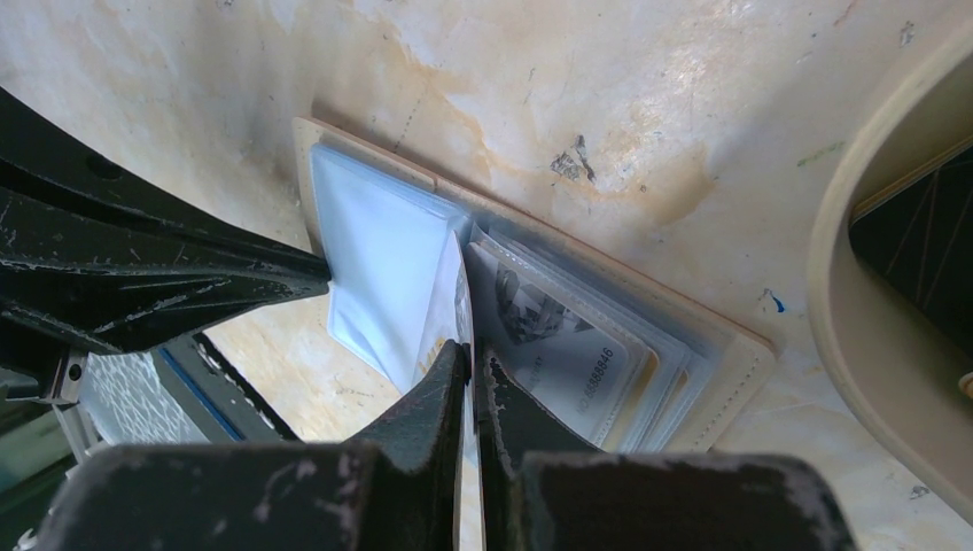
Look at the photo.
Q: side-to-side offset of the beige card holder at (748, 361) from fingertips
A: 6.7cm to the right
